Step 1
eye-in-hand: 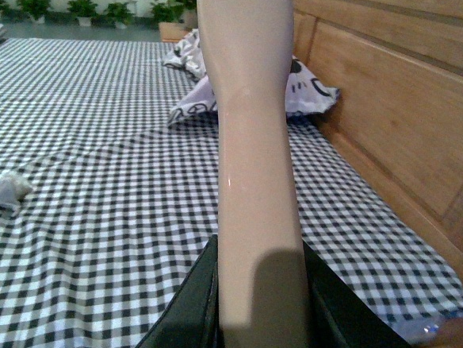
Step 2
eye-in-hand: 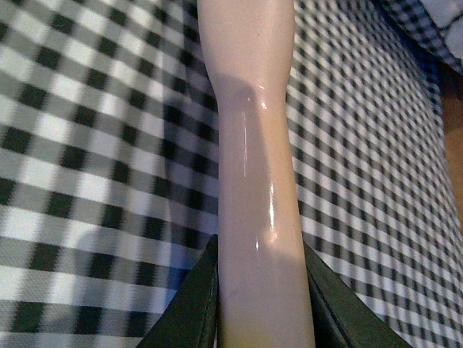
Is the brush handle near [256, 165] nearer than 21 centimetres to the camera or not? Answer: Yes
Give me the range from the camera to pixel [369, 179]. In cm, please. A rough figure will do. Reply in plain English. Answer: The depth is 26 centimetres.
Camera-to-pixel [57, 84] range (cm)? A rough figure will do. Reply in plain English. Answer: Roughly 13 centimetres from the viewpoint.
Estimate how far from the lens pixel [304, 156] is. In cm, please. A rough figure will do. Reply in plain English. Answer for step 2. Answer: Around 22 centimetres.
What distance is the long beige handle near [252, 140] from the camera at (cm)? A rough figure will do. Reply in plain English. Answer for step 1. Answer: The camera is 9 centimetres from the long beige handle near [252, 140].
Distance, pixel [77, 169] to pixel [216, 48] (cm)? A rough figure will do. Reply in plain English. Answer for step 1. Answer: Roughly 56 centimetres.
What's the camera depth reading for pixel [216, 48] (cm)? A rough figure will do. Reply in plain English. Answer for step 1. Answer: Pixel [216, 48] sits about 11 centimetres away.
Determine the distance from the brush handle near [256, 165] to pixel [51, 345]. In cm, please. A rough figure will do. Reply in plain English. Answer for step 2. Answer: 9 centimetres
